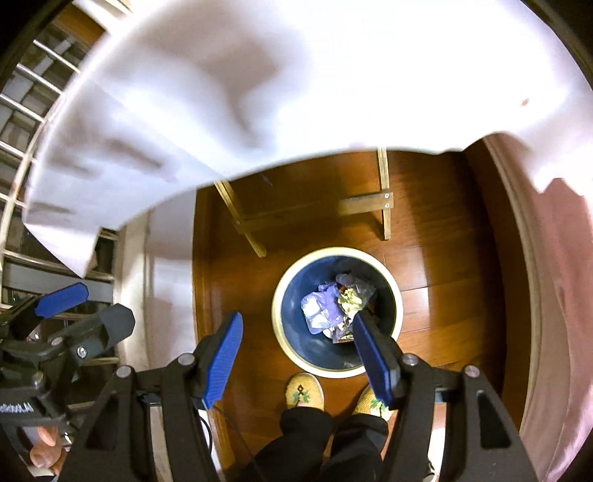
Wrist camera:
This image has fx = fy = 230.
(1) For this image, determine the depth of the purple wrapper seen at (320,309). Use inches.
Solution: 20.6 in.
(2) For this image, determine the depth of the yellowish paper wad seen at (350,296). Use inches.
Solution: 20.6 in.
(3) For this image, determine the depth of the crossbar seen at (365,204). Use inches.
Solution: 20.0 in.
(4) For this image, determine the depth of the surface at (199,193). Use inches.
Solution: 30.7 in.
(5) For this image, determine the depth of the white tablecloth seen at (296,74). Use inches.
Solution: 3.2 in.
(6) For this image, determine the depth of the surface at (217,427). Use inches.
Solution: 25.0 in.
